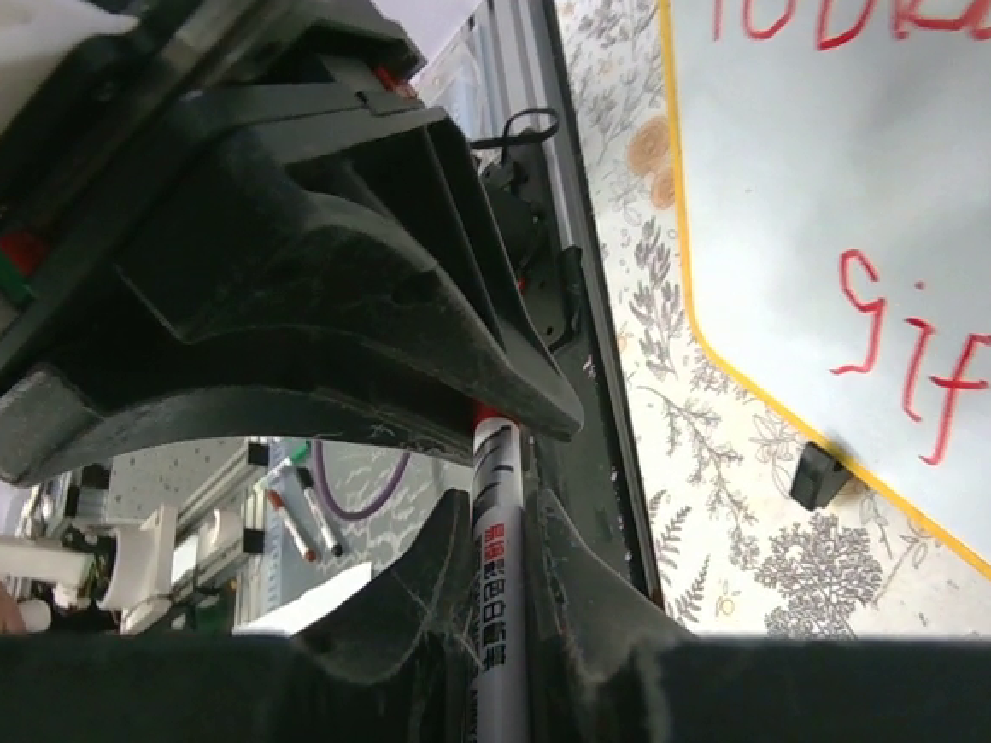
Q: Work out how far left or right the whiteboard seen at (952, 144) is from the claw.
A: 12.2cm to the right.
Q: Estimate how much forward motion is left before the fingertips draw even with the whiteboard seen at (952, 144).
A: 10.0cm.
